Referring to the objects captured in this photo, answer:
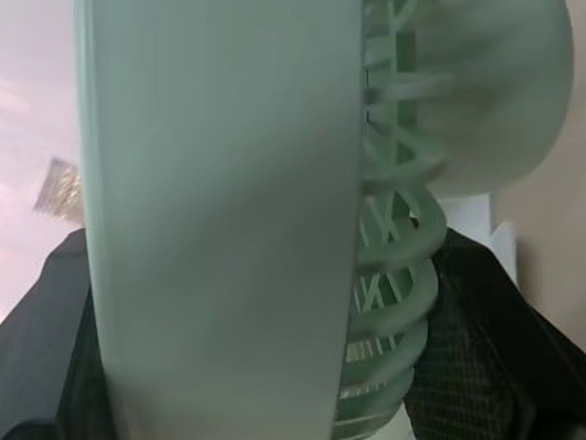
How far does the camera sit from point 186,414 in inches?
2.62

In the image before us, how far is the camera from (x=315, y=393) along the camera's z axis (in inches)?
2.66

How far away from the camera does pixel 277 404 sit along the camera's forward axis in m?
0.068

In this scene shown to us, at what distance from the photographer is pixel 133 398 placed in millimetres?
64

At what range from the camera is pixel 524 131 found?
0.106 meters

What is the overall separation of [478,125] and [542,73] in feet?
0.048

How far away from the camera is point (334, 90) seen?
59 mm

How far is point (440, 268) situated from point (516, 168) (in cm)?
4.1

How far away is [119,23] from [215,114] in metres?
0.013

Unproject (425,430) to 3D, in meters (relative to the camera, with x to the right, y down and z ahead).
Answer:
(0.017, 0.027, 0.082)

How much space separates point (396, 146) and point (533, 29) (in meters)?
0.050

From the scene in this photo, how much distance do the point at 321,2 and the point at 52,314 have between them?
44mm

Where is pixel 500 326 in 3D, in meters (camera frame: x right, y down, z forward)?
(0.023, 0.012, 0.069)

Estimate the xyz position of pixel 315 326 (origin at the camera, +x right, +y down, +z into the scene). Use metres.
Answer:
(0.002, 0.011, 0.064)

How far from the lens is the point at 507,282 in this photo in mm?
77

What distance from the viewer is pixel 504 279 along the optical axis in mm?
78

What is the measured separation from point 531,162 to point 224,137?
2.91 inches

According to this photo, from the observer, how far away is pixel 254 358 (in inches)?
2.52
